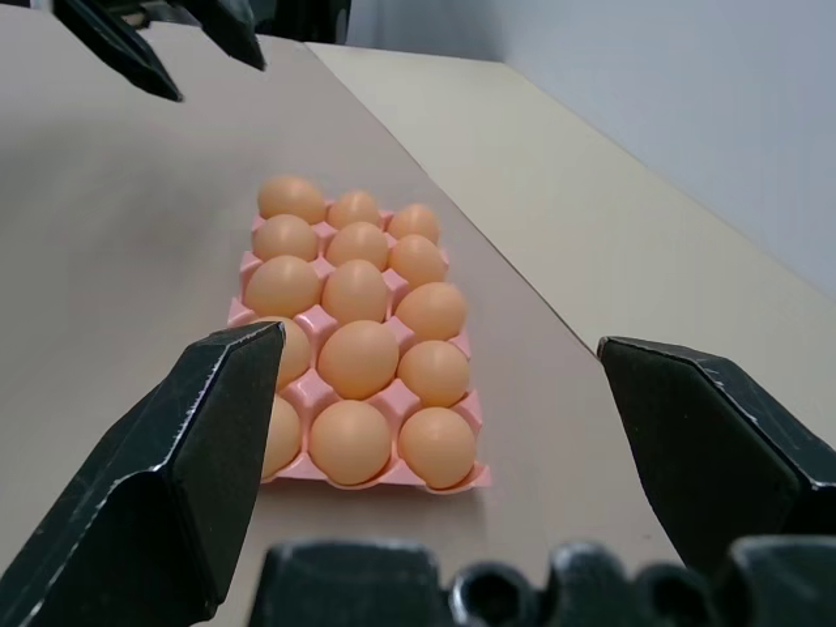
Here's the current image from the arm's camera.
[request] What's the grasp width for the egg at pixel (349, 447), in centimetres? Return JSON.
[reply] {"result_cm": 3.6}
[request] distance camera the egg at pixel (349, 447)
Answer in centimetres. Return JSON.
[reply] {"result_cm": 23.1}
